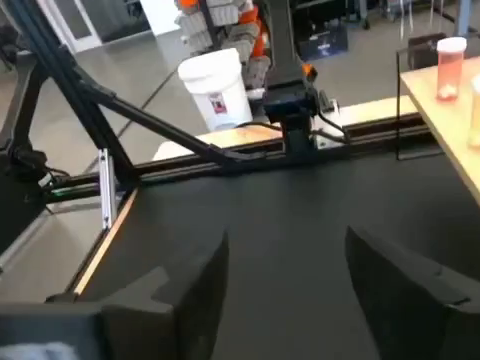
In the left-right direction, how far is the white cap seen at (452,44) from the fingers, in cm? Round it.
Right: 19 centimeters.
How far forward along the gripper's pointing direction does the white cap seen at (452,44) sit relative to the gripper's fingertips, in cm? Round it.
27 centimeters.
